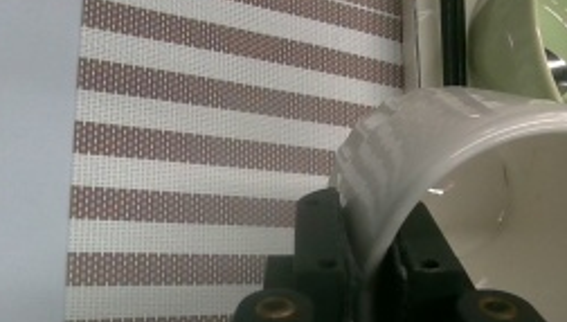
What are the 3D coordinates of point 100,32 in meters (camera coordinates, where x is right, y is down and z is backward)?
(-0.065, -0.045, -0.182)

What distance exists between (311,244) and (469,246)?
0.344 feet

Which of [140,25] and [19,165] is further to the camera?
[140,25]

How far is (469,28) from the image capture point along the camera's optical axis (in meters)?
0.223

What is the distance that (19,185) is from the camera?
0.539 feet

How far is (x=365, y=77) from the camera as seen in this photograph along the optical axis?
0.732ft

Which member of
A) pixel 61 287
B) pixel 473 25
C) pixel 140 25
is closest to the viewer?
pixel 61 287

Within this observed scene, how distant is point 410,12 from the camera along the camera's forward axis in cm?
22.9

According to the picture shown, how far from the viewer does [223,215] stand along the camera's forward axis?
189mm

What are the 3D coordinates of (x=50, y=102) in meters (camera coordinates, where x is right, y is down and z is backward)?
(-0.079, -0.020, -0.172)

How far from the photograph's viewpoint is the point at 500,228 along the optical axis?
16.9cm

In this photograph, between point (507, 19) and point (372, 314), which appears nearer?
point (372, 314)

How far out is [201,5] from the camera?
19.8cm

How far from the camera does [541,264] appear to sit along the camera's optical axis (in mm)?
156

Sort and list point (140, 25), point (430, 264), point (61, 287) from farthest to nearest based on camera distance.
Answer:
point (140, 25), point (61, 287), point (430, 264)

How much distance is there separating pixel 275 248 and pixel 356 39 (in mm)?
101

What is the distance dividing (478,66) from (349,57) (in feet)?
0.184

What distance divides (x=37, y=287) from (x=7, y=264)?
1.1cm

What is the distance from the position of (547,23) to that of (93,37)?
21.5 cm

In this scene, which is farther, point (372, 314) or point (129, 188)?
point (129, 188)

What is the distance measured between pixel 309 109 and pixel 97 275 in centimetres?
10.5

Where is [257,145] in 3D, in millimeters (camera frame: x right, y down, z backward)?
(-10, -6, -198)

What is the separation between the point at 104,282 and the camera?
169mm
